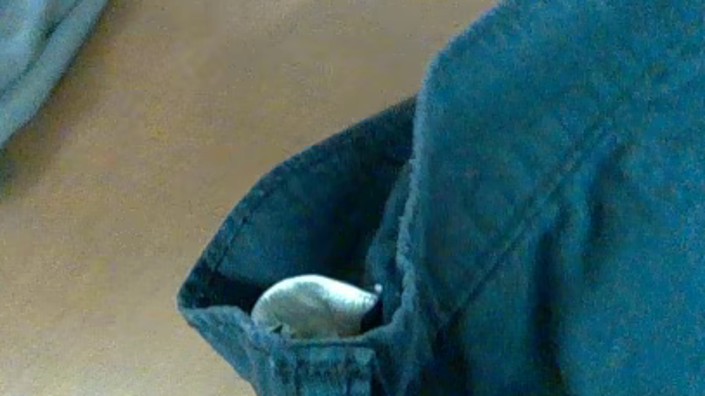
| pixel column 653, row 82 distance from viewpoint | 8.6 inches. |
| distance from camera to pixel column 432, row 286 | 8.0 inches. |
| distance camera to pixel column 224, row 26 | 10.4 inches. |
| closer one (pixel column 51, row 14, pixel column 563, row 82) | Pixel column 563, row 82. |
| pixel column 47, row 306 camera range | 9.4 inches. |
